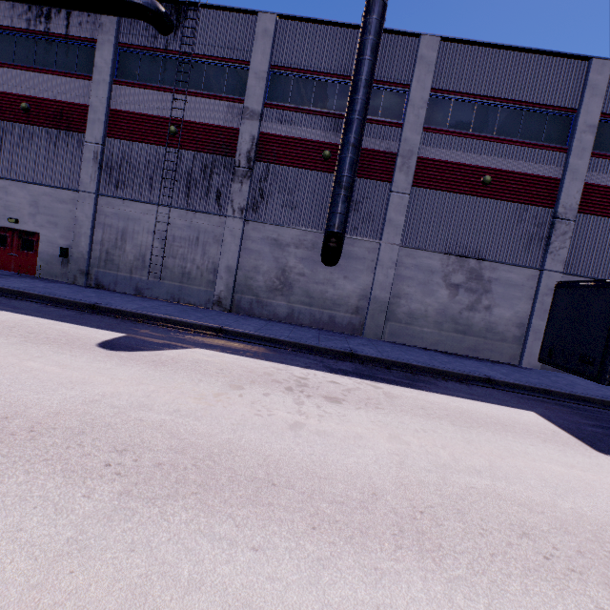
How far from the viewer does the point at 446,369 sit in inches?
438

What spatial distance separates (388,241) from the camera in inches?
603

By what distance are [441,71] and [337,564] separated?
19.4 metres

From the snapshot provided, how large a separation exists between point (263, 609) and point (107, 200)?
18954mm

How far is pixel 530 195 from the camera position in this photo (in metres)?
15.0

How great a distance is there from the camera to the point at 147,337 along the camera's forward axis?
30.5ft

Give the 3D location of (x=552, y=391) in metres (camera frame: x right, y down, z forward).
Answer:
(8.87, 3.09, 10.94)

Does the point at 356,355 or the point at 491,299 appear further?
the point at 491,299

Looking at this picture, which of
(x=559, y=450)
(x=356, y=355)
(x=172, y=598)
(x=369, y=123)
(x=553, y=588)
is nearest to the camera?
(x=172, y=598)

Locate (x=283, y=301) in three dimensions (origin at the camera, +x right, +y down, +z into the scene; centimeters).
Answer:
(-113, -18, 1602)

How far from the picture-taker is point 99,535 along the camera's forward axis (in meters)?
2.67

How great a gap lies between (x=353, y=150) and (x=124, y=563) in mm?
14687

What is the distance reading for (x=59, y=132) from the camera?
16.1m

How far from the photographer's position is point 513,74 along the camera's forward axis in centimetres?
1470

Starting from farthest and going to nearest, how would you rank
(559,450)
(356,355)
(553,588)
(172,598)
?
1. (356,355)
2. (559,450)
3. (553,588)
4. (172,598)

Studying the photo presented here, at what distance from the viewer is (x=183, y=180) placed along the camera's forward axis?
15922 millimetres

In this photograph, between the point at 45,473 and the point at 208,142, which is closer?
the point at 45,473

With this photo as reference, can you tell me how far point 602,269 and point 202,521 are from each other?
20128 mm

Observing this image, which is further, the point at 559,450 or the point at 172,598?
the point at 559,450

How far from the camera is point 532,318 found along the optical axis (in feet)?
49.7

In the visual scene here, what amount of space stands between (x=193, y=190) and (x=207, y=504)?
623 inches

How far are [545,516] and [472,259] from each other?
13.4 m

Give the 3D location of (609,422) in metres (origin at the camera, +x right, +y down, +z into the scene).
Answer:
(8.99, 3.47, 9.00)
